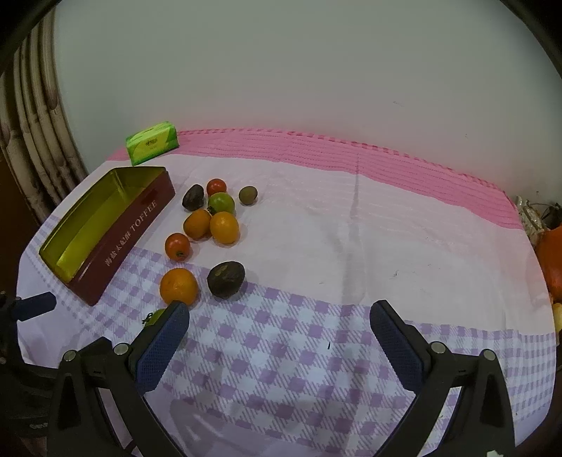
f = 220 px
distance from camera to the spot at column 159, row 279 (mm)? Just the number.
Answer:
216
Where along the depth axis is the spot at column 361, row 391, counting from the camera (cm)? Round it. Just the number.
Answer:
13
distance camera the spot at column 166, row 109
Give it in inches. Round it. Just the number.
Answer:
20
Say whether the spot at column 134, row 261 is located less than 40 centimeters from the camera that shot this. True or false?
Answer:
True.
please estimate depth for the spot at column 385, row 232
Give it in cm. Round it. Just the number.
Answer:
26
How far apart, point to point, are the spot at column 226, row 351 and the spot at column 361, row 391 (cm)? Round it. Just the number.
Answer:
12
